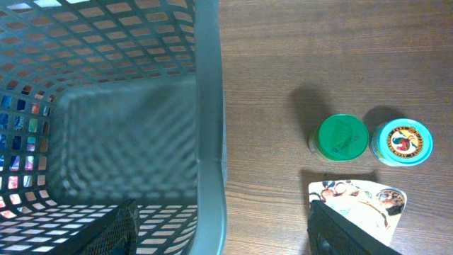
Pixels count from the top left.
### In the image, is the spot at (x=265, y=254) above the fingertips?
No.

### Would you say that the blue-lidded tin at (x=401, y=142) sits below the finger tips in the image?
No.

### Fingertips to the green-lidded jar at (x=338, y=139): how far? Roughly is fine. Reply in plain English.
27 cm, roughly.

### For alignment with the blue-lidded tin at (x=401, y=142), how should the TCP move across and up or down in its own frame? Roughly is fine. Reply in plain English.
The sideways and vertical offset from the gripper's axis to the blue-lidded tin at (x=401, y=142) is 27 cm to the right and 10 cm down.

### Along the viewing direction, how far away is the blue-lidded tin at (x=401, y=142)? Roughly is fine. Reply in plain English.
Around 35 cm.

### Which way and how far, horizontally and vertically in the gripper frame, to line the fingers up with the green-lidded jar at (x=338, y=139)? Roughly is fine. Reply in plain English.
Shift 16 cm to the right and 8 cm down.

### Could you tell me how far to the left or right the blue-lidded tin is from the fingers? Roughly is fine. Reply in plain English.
27 cm to the right or so.

